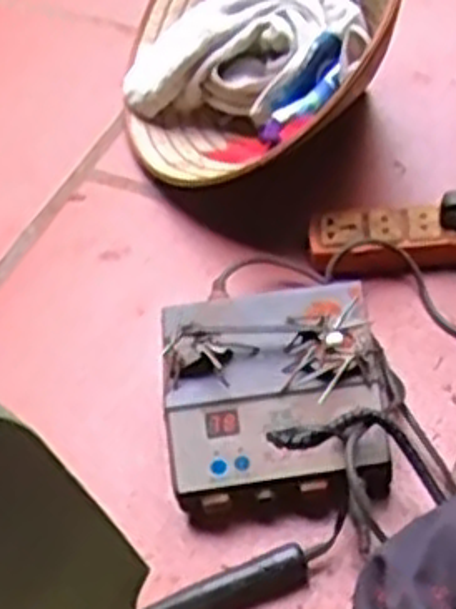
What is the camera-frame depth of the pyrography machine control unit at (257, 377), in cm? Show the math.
Edges: (246, 295), (274, 500)
Real span parallel to the image plane: about 17.7 cm
Apparent span = sqrt((274 - 246)^2 + (500 - 295)^2) = 207 px
Focal length: about 990 px
Distance from the camera = focal length * real span / apparent span = 990 * 17.7 / 207 = 84.7 cm
